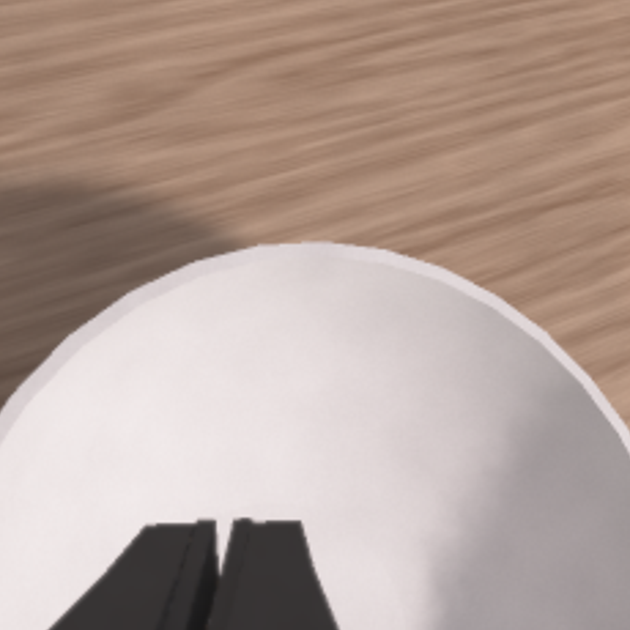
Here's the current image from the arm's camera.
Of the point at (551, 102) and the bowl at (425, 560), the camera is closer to the bowl at (425, 560).
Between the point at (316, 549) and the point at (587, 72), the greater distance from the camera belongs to the point at (587, 72).
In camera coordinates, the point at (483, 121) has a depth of 31 centimetres.
